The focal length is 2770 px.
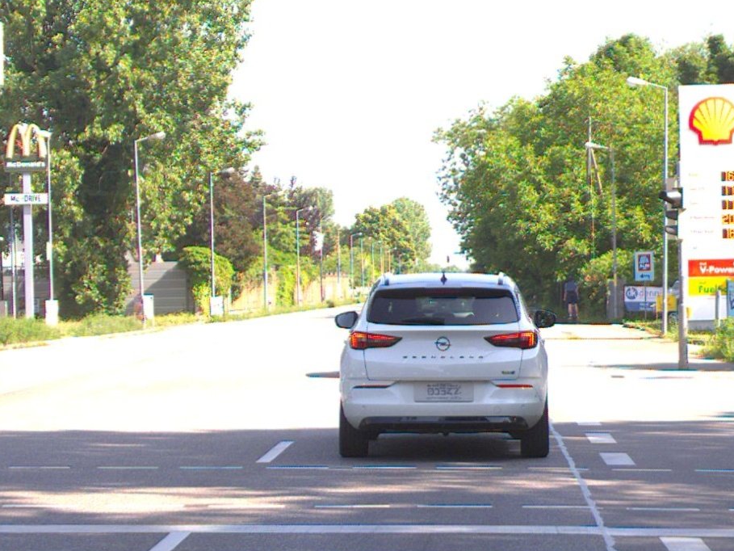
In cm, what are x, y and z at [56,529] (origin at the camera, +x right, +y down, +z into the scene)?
(-189, 154, 1699)

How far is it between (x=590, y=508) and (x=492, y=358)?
4577 millimetres

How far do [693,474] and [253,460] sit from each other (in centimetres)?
384

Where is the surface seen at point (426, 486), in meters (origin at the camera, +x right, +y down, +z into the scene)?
(0.44, 1.55, 20.48)

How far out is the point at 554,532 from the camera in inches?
665

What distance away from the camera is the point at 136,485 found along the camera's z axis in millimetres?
20629

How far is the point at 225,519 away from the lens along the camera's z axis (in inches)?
695

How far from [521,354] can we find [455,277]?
940 mm

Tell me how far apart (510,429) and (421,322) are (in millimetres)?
1185

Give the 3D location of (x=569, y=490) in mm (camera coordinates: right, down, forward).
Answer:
(1469, 1552, 20046)

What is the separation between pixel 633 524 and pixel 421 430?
590 cm

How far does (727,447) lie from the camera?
25261mm

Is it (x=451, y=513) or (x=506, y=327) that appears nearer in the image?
(x=451, y=513)

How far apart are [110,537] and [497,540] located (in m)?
2.29

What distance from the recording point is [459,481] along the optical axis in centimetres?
2072

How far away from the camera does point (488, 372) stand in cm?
2300

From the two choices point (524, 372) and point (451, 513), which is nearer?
point (451, 513)

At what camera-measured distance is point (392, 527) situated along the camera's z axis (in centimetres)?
1711

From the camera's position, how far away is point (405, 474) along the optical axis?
70.7ft

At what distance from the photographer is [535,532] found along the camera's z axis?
666 inches
